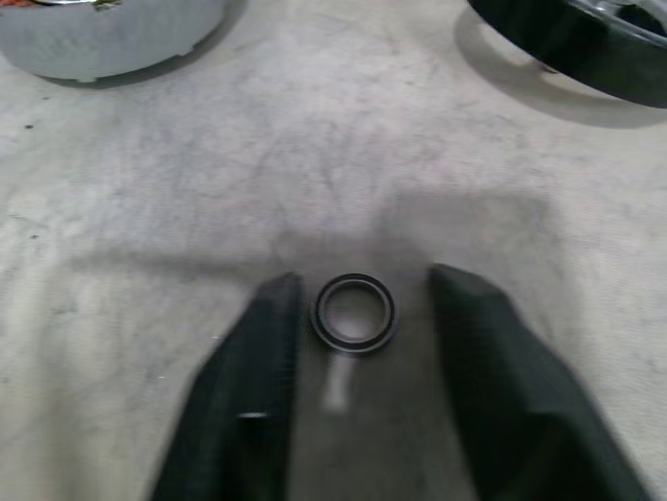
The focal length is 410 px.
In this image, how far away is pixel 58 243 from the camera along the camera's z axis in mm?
107

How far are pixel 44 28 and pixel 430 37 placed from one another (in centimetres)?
12.2

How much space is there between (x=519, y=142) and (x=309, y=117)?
0.064m

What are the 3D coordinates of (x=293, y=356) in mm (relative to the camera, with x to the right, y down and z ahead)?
(-7, 21, 82)

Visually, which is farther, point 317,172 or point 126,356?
point 317,172

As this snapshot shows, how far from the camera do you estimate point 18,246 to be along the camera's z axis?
0.350 ft

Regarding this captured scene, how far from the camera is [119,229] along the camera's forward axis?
108mm

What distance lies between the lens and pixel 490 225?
10.8cm

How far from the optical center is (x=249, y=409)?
6.0cm

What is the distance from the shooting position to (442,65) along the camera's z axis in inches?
5.43

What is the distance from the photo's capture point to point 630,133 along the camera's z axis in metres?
0.123

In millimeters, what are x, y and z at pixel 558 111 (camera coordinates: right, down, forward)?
(72, -44, 127)

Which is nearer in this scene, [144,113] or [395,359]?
[395,359]

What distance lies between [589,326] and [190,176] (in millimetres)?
109

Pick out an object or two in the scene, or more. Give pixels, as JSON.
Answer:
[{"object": "tiny dark washer ring", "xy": [355, 312]}]

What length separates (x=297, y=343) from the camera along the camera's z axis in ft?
0.288

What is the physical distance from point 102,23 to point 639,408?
16.6 cm
